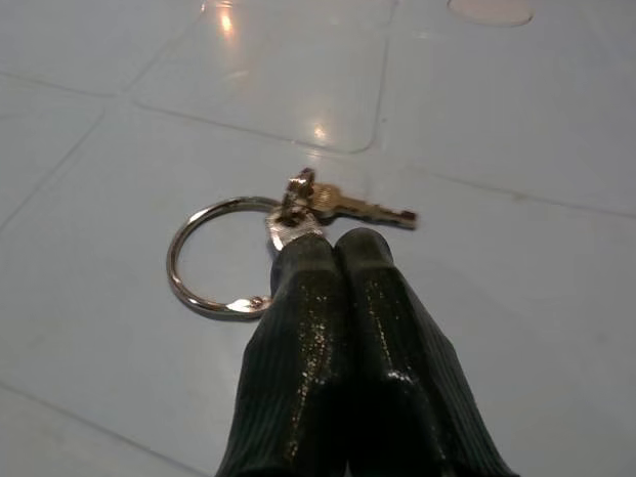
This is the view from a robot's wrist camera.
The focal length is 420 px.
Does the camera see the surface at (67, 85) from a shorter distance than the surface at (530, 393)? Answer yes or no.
no

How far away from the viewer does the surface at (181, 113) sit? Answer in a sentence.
The distance between the lens and the surface at (181, 113) is 16.5 centimetres.

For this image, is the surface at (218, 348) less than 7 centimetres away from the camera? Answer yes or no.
no

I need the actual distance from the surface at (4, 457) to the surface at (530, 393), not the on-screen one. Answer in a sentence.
The surface at (530, 393) lies at a distance from the surface at (4, 457) of about 11.4 centimetres.

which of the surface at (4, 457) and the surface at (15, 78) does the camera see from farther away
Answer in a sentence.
In this photo, of the surface at (4, 457) and the surface at (15, 78), the more distant one is the surface at (15, 78).

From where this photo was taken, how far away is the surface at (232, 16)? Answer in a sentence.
The surface at (232, 16) is at a depth of 22.6 centimetres.

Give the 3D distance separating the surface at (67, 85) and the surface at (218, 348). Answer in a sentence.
Taking depth into account, the surface at (67, 85) and the surface at (218, 348) are 15.0 centimetres apart.

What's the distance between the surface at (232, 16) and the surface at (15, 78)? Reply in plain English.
Straight-line distance, the surface at (232, 16) to the surface at (15, 78): 11.1 centimetres.

